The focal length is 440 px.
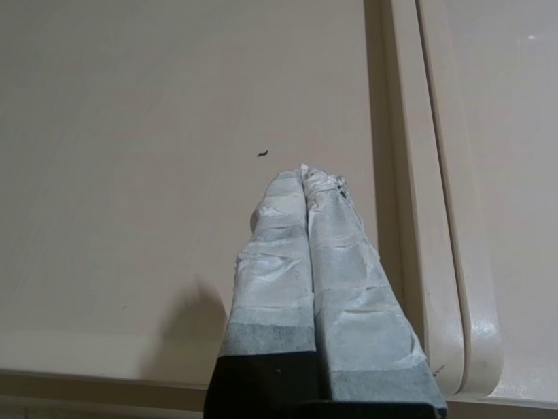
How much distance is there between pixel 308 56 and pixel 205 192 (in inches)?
4.72

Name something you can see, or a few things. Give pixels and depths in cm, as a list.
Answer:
- raised ledge (443,230): 21.1 cm

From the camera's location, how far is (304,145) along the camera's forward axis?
0.264 metres

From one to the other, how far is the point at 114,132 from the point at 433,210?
190 mm

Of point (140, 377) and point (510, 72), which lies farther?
point (510, 72)

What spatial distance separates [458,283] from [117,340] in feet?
0.535

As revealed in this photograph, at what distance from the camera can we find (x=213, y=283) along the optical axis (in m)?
0.226

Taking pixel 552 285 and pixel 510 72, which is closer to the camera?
pixel 552 285

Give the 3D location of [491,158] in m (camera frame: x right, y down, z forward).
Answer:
(0.124, -0.030, 0.258)

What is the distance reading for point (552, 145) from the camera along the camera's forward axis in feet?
0.861

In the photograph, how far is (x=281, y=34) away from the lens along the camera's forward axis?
0.298m

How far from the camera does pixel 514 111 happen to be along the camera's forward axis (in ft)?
0.896

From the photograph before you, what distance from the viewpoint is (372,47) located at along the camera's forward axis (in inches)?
11.73

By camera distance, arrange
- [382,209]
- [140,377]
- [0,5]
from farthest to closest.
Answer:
1. [0,5]
2. [382,209]
3. [140,377]

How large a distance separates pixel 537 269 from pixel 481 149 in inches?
2.94

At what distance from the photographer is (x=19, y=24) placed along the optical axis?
0.976 feet

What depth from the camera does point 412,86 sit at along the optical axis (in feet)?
0.849

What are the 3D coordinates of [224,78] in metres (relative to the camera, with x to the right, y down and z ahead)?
(-0.036, -0.085, 0.285)
